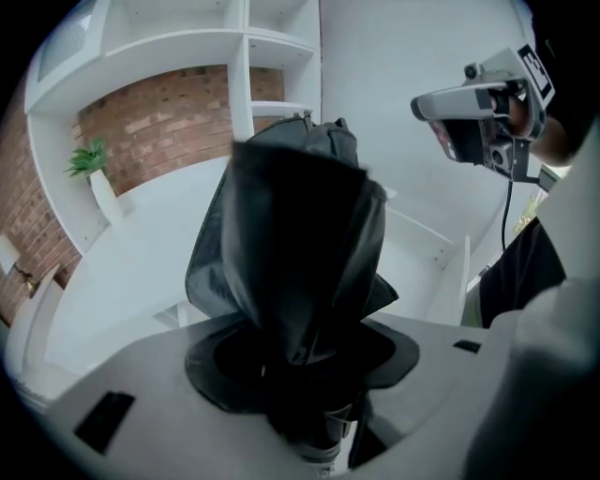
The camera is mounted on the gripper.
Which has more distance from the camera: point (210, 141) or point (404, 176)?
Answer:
point (404, 176)
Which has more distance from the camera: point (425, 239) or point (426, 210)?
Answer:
point (426, 210)
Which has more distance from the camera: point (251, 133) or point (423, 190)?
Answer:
point (423, 190)
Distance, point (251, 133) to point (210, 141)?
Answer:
approx. 330mm
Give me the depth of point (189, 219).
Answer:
approx. 292mm
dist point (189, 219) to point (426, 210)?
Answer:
approx. 982mm
